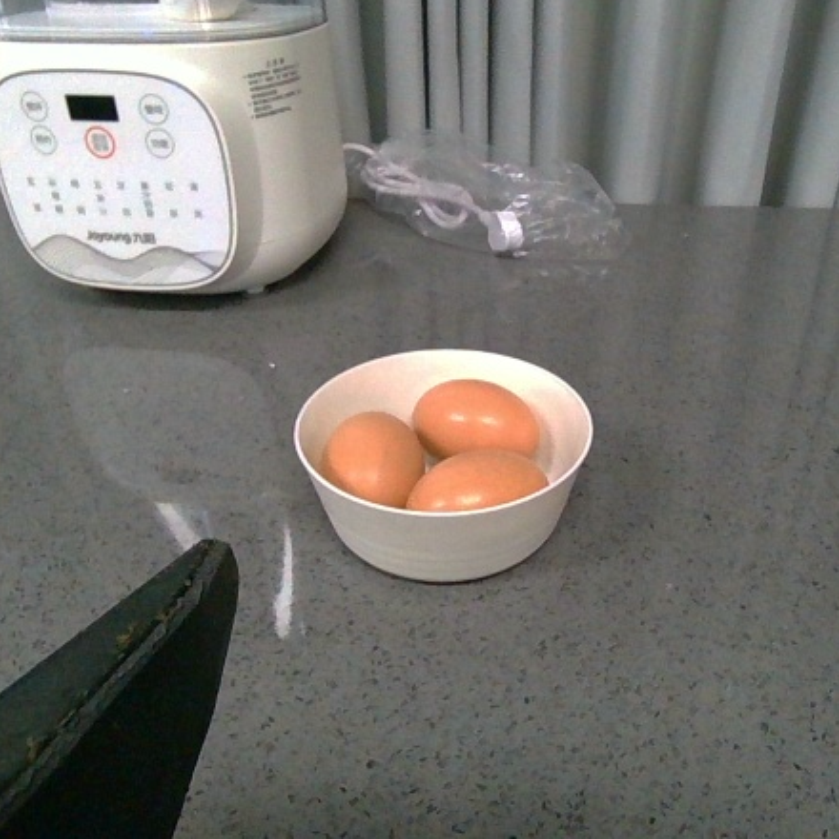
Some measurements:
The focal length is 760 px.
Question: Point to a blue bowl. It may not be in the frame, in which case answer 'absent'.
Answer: absent

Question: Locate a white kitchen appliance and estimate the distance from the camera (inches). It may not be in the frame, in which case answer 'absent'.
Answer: column 151, row 132, 17.0 in

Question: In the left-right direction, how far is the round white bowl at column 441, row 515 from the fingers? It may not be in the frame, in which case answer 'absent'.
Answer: Left: 0.7 in

